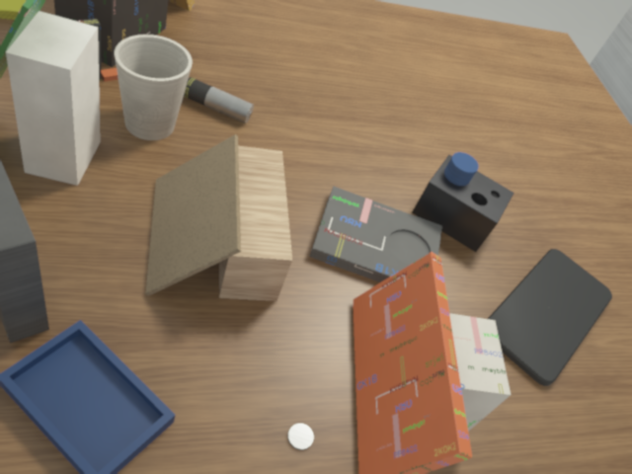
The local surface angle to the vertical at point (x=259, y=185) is 90°.
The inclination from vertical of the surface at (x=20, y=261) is 0°.
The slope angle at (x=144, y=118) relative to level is 83°.
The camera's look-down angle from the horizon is 48°.
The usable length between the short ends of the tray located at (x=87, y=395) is 8.6 centimeters.
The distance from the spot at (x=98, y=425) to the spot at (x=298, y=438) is 13.3 centimeters.
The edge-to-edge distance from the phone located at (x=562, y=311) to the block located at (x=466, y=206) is 4.9 centimeters.
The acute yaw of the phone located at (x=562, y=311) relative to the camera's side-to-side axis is 47°.
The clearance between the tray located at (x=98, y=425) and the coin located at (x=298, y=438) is 7.9 centimeters.
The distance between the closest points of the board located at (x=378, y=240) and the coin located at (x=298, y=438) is 14.9 centimeters.
